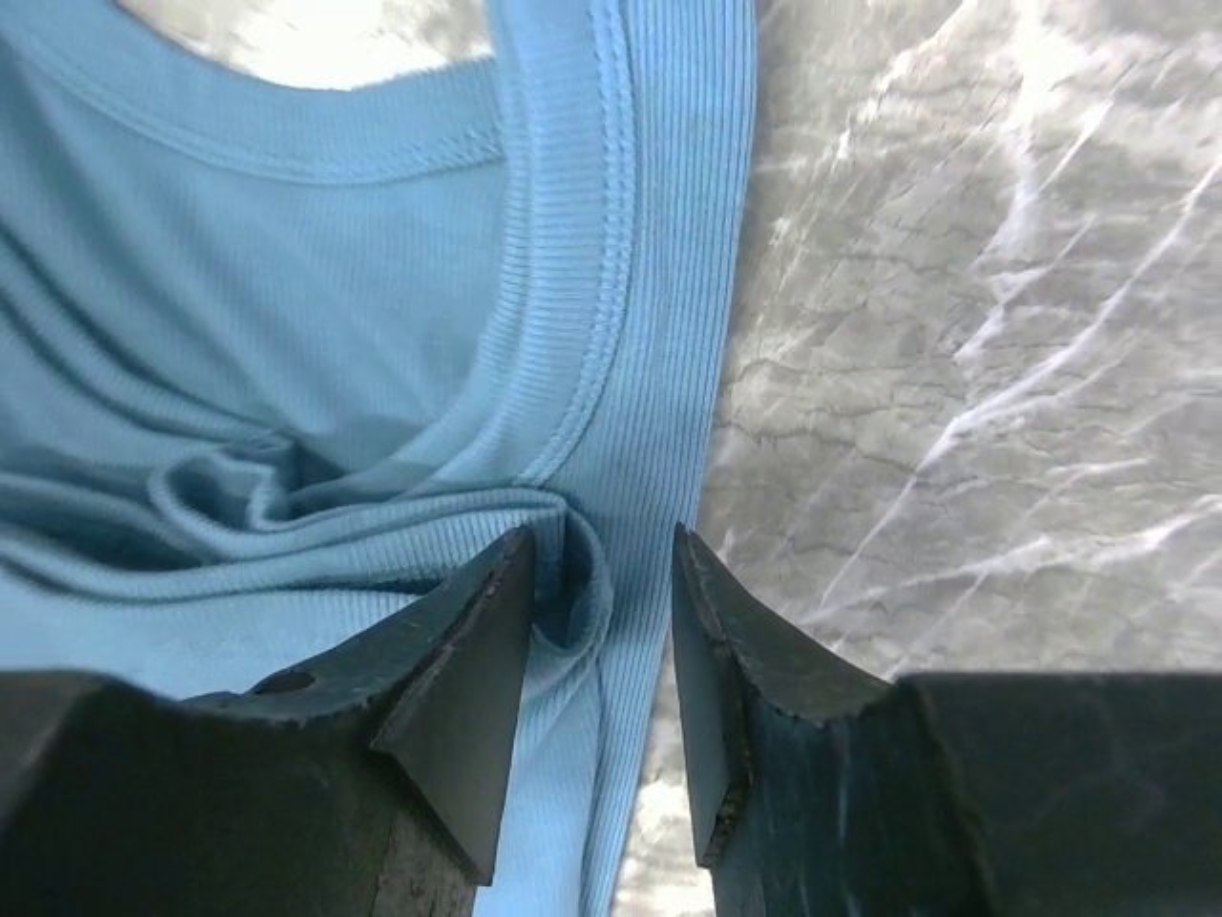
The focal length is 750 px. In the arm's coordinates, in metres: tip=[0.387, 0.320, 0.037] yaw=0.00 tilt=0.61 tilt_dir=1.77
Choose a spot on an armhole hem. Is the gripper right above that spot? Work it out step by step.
Armhole hem: at (575, 575)
Going straight down, the gripper lands at: (608, 526)
Offset right in the picture ≈ -0.007 m
Offset up in the picture ≈ -0.012 m
Picture right, in the arm's axes = (cos(yaw), sin(yaw)) = (cos(0.00), sin(0.00)) = (1.000, 0.000)
Picture up, in the arm's axes = (-sin(yaw), cos(yaw)) = (0.000, 1.000)
Move = offset right × picture right + offset up × picture up = -0.007 × (1.000, 0.000) + (-0.012) × (0.000, 1.000) = (-0.007, -0.012) m
New position = tip + move = (0.387, 0.320) + (-0.007, -0.012) = (0.380, 0.308) m
Length of the move = √((-0.007)² + (-0.012)²) = 0.014 m
Lined up (within 0.02 m)? 0.014 < 0.02, so yes
